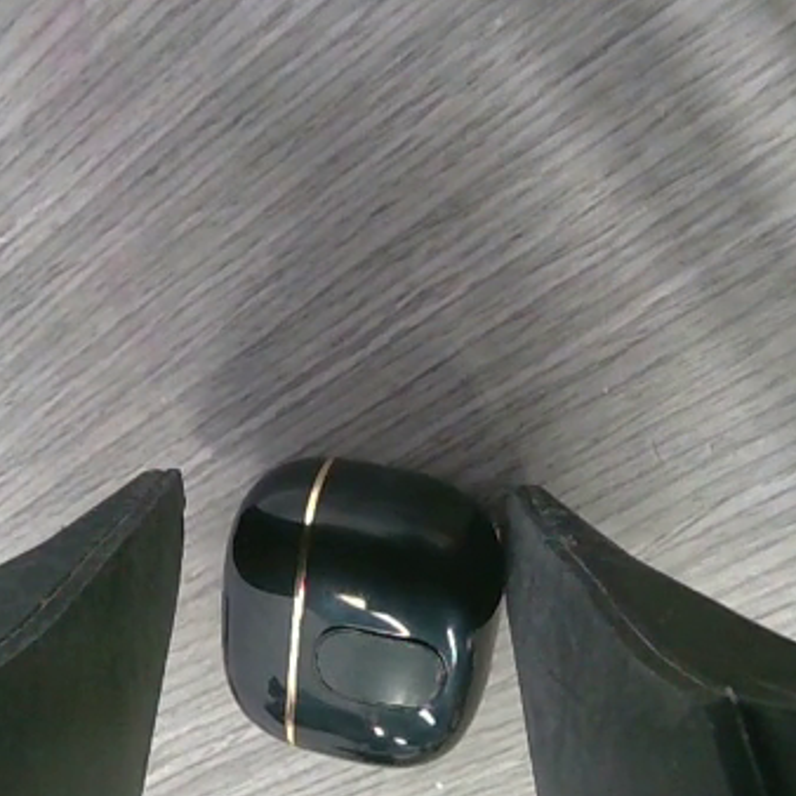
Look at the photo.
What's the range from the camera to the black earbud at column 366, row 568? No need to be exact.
Around 14 cm.

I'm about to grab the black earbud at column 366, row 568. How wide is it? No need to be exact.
I'd say 4 cm.

